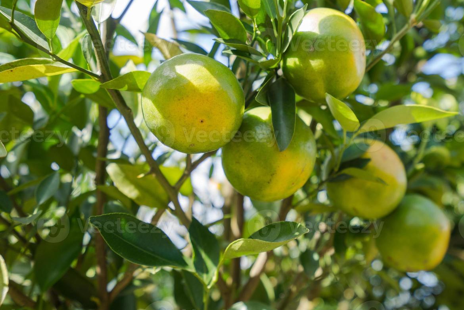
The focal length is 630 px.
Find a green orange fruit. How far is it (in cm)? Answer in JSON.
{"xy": [193, 103], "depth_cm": 41.6}
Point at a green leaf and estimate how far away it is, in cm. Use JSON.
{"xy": [403, 116], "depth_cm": 48.2}
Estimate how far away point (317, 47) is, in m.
0.462
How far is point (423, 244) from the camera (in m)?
0.632
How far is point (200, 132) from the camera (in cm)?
42.2
